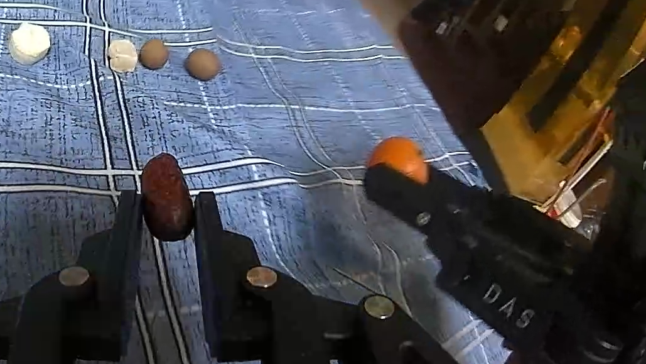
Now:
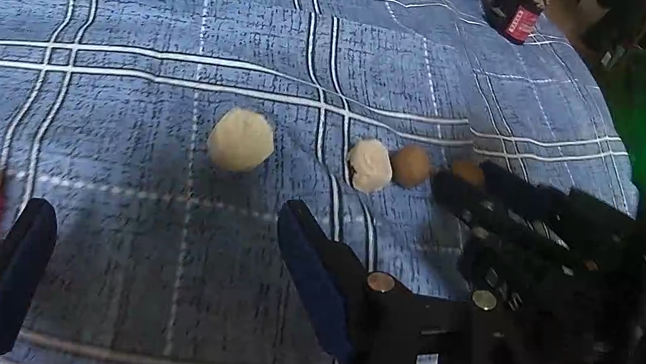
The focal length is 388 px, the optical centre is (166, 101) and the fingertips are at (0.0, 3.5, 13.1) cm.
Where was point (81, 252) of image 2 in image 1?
out of view
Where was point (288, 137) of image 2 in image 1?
[63, 41]
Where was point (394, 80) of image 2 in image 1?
[149, 11]
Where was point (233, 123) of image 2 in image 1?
[22, 30]
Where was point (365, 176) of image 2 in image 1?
[116, 58]
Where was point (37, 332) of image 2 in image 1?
out of view
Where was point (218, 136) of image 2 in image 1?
[13, 39]
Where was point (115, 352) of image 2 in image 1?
out of view
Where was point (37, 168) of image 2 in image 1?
out of view
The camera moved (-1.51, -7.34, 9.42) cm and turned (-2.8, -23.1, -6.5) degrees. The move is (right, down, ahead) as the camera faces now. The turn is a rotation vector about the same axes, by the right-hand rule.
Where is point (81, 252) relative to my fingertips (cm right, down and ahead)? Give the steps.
Match in image 1: out of view, so can't triangulate
Depth: about 13.8 cm
Right of the camera: about -3.3 cm
Down from the camera: about 5.7 cm
Offset = (right, down, depth) - fingertips = (-3.3, 5.7, 13.8) - (0.0, 3.5, 13.1) = (-3.3, 2.2, 0.7) cm
Would the fingertips close on that exact spot? no
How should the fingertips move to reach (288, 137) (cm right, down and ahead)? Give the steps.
Match in image 1: (63, 41)
Lens distortion: small
Without the rotation = (63, 41) rotated by (2.8, 23.1, 6.5) degrees = (230, 20)
Shift in y = 20 - 137 = -117 px
Pixels from centre = 20 - 101 = -81 px
Depth = (focal length * move down - pixels from centre * move ahead) / shift = (388 * (-7.34) - (-81) * 9.42) / (-117) = (-2847.92 - (-763.02)) / (-117) = -2084.9 / (-117) = 17.8 cm
Right of the camera: about 5.8 cm
Down from the camera: about 1.7 cm
Offset = (right, down, depth) - fingertips = (5.8, 1.7, 17.8) - (0.0, 3.5, 13.1) = (5.8, -1.8, 4.7) cm
Would the fingertips close on that exact spot? no
